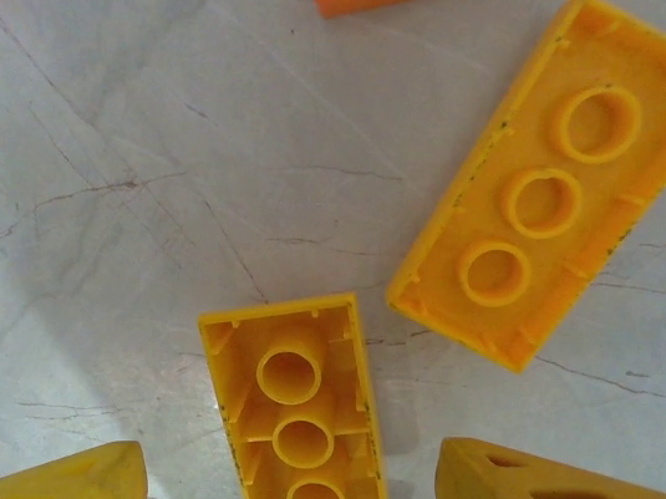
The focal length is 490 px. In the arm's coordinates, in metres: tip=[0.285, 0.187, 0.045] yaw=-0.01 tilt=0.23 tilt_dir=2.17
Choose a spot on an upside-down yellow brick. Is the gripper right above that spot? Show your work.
Upside-down yellow brick: pixel (300, 431)
Where the gripper would land: (296, 431)
Error right in the picture ≈ 0.000 m
Error up in the picture ≈ -0.002 m
Picture right, in the arm's axes = (cos(yaw), sin(yaw)) = (cos(-0.01), sin(-0.01)) = (1.000, -0.010)
Picture up, in the arm's axes = (-sin(yaw), cos(yaw)) = (0.010, 1.000)
Move = error right * picture right + error up * picture up = 0.000 * (1.000, -0.010) + (-0.002) * (0.010, 1.000) = (0.000, -0.002) m
Goal = tip + move = (0.285, 0.187) + (0.000, -0.002) = (0.285, 0.185) m
Length of the move = sqrt(0.000^2 + (-0.002)^2) = 0.002 m
Lined up (within 0.02 m)? 0.002 < 0.02, so yes
